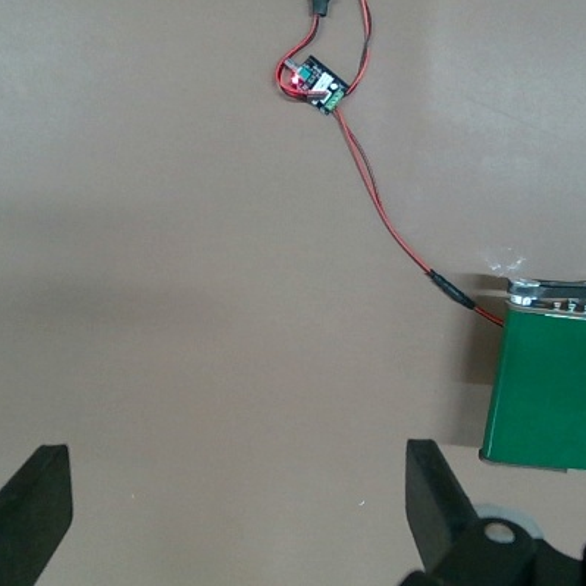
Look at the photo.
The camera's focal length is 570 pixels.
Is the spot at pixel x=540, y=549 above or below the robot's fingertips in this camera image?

below

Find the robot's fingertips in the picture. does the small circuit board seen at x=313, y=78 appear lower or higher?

higher

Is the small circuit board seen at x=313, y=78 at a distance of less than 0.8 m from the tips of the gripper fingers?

yes

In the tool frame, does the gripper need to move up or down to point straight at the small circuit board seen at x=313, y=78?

up

